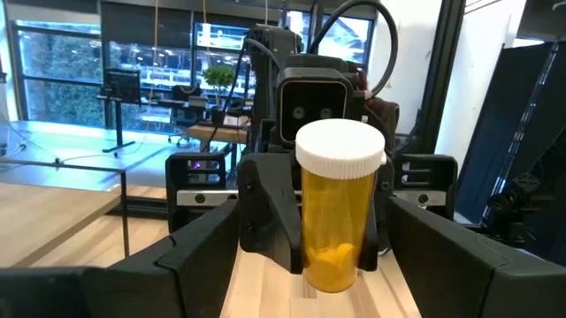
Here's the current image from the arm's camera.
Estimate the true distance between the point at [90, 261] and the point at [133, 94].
378 centimeters

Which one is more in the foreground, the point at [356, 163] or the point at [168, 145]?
The point at [356, 163]

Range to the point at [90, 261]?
48 centimeters

